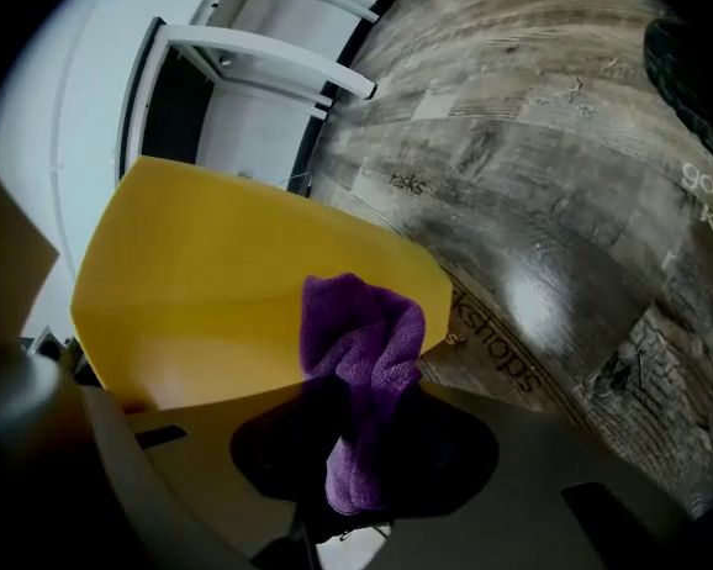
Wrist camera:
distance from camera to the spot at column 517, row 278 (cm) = 14.5
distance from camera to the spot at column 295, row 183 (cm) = 117.7
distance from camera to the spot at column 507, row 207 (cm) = 15.4
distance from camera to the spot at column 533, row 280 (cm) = 13.2
